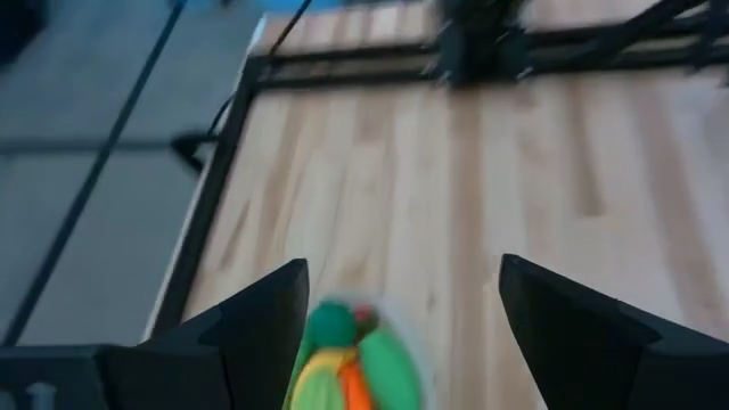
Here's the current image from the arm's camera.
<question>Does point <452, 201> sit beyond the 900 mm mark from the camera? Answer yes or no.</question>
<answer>No.</answer>
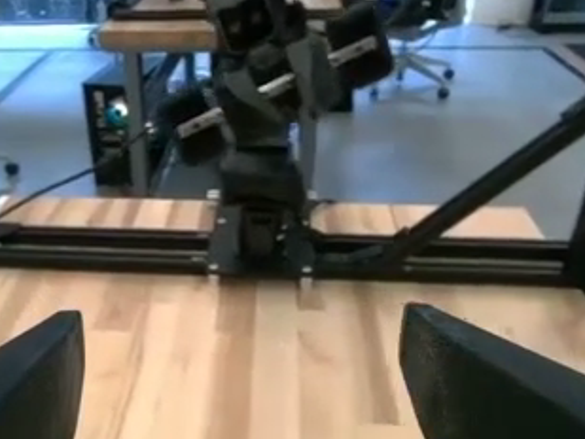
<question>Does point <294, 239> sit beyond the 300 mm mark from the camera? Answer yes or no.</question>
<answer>Yes.</answer>
